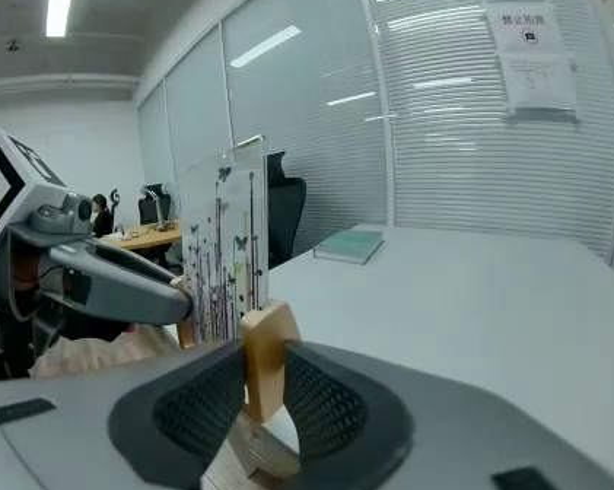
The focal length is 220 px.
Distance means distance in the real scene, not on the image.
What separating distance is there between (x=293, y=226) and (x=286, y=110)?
71.6 cm

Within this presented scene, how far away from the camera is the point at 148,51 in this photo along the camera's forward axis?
5.666 feet

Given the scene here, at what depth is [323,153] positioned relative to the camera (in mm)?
1139

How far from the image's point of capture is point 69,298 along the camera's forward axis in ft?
0.291

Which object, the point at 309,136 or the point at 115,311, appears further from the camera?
the point at 309,136

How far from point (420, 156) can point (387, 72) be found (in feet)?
1.372

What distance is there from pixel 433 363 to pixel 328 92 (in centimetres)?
119.7

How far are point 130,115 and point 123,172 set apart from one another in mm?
887

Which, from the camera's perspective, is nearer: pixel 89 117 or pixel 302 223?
pixel 302 223

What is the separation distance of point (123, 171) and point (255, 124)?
98.51 inches

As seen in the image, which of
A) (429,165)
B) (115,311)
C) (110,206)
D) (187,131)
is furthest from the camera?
(110,206)

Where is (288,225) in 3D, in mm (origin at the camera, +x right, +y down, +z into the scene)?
(-91, -95, 1057)

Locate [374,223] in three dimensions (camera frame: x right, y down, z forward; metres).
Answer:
(0.342, -0.105, 1.112)

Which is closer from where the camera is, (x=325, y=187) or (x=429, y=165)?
(x=429, y=165)

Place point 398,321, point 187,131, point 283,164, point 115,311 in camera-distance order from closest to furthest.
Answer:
point 115,311 → point 398,321 → point 283,164 → point 187,131

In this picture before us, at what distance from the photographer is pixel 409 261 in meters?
0.638

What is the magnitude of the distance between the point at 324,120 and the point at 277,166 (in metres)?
0.364

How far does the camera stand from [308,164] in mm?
1204

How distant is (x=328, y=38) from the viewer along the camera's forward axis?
2.926 feet

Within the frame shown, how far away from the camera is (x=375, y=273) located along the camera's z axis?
1.918 feet

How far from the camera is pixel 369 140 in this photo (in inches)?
39.14

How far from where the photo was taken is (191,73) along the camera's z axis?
1.470m

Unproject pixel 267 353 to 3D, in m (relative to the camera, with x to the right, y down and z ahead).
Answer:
(-0.019, 0.055, 0.104)
